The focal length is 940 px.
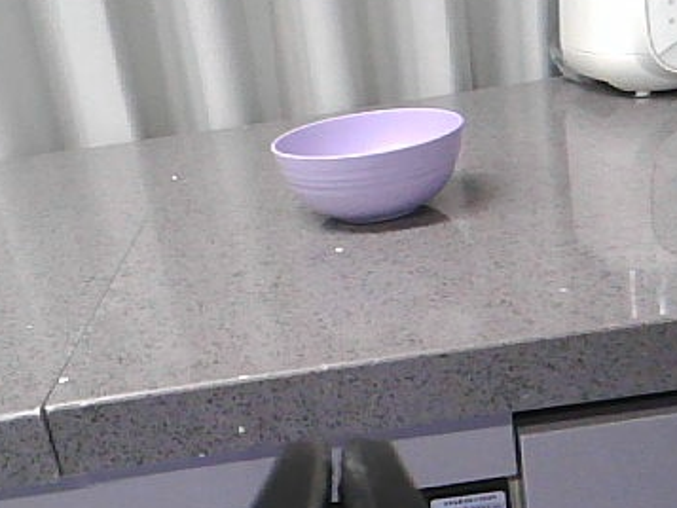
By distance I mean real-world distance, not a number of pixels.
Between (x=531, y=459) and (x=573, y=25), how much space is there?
0.584 meters

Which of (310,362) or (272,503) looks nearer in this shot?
(272,503)

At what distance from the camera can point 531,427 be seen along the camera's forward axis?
1.601 feet

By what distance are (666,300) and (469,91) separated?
2.080 feet

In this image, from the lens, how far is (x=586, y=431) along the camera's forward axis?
0.487m

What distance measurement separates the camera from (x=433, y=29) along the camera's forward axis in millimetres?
1064

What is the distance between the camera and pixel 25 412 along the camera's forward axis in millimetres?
458

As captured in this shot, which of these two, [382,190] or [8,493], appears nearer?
[8,493]

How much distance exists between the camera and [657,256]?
528mm

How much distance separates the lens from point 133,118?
1.078m

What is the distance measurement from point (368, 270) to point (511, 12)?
605mm

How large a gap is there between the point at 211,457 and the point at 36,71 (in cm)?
74.0

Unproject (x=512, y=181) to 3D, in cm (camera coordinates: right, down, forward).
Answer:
(13.0, -5.4, 70.8)

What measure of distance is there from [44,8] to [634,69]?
2.070 feet

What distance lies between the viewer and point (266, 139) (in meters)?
0.983

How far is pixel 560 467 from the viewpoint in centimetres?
49.4

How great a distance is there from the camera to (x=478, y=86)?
1.105 metres

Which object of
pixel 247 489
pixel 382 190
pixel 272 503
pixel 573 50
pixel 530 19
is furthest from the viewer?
pixel 530 19

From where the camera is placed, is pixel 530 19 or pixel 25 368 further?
pixel 530 19

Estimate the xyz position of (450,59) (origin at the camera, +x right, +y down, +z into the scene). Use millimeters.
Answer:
(126, -217, 1072)

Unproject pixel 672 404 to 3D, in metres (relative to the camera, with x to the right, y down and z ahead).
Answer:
(0.169, 0.077, 0.484)

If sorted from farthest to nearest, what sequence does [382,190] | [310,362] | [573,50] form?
[573,50], [382,190], [310,362]

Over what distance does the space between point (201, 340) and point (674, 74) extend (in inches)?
21.86
